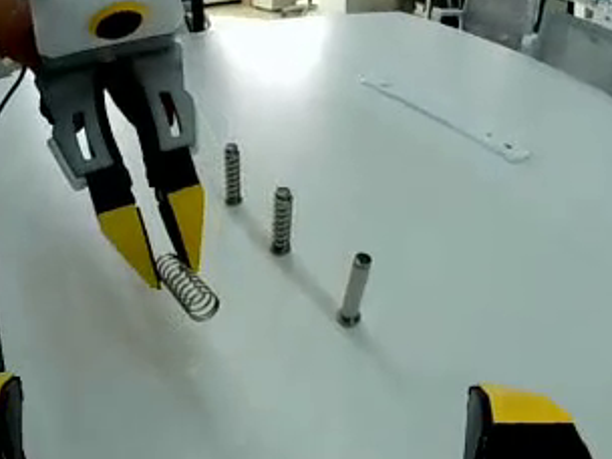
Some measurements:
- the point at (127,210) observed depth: 202 millimeters
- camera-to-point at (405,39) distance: 932 millimeters
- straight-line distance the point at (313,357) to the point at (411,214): 187 millimeters
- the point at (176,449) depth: 213 millimeters
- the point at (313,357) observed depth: 274 millimeters
